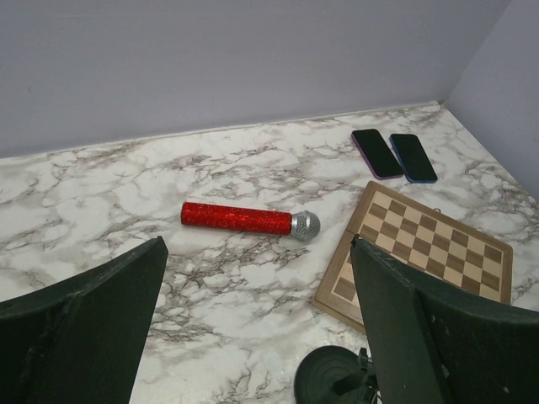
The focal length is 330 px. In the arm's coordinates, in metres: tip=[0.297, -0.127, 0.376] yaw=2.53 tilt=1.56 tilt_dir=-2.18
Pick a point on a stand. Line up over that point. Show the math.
Stand: pixel (332, 374)
Going straight down, the gripper lands at: (228, 393)
Gap right in the picture ≈ 0.137 m
Gap up in the picture ≈ 0.021 m
Picture right, in the arm's axes = (cos(yaw), sin(yaw)) = (cos(2.53), sin(2.53)) = (-0.819, 0.574)
Picture up, in the arm's axes = (-sin(yaw), cos(yaw)) = (-0.574, -0.819)
Move = gap right * picture right + gap up * picture up = 0.137 * (-0.819, 0.574) + 0.021 * (-0.574, -0.819) = (-0.124, 0.061) m
Goal = tip + move = (0.297, -0.127) + (-0.124, 0.061) = (0.173, -0.066) m
Length of the move = sqrt((-0.124)^2 + 0.061^2) = 0.138 m
Lined up already (within 0.02 m)? 0.138 >= 0.02, so no
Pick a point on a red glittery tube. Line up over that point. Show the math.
Red glittery tube: pixel (205, 215)
Going straight down, the gripper lands at: (228, 393)
Gap right in the picture ≈ -0.061 m
Gap up in the picture ≈ 0.252 m
Picture right, in the arm's axes = (cos(yaw), sin(yaw)) = (cos(2.53), sin(2.53)) = (-0.819, 0.574)
Picture up, in the arm's axes = (-sin(yaw), cos(yaw)) = (-0.574, -0.819)
Move = gap right * picture right + gap up * picture up = -0.061 * (-0.819, 0.574) + 0.252 * (-0.574, -0.819) = (-0.095, -0.241) m
Goal = tip + move = (0.297, -0.127) + (-0.095, -0.241) = (0.202, -0.368) m
Length of the move = sqrt((-0.095)^2 + (-0.241)^2) = 0.259 m
Lined up already (within 0.02 m)? 0.259 >= 0.02, so no
